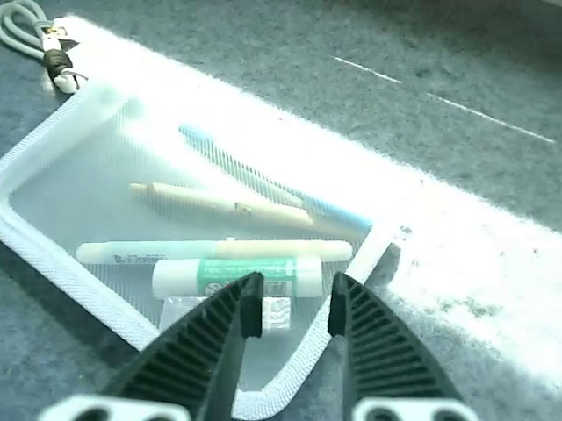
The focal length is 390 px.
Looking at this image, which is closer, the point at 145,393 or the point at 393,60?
the point at 145,393

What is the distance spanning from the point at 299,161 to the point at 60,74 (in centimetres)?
18.1

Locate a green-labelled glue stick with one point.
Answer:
[236, 275]

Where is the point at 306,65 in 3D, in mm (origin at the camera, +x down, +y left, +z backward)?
(-106, -10, -290)

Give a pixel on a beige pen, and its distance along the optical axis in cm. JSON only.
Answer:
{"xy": [220, 203], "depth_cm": 23.3}

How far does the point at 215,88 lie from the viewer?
0.917ft

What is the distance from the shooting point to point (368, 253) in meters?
0.210

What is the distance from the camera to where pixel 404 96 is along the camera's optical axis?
0.274 metres

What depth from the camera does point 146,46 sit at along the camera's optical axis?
30.1cm

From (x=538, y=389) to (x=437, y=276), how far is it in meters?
0.067

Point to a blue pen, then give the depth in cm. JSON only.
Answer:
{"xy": [263, 184], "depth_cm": 23.9}

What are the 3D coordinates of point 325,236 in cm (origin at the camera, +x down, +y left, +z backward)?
(1.4, -1.8, -22.2)

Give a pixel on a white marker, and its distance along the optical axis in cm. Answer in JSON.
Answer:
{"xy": [212, 253], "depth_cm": 21.1}

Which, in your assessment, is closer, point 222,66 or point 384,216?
point 384,216

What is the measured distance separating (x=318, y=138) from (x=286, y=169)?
0.032m

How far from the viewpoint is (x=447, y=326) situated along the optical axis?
0.198 meters

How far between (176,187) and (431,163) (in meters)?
0.157

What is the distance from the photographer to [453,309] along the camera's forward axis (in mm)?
202

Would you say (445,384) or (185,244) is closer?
(445,384)

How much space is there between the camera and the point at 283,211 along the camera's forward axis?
230 mm

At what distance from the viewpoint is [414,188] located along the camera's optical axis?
238mm
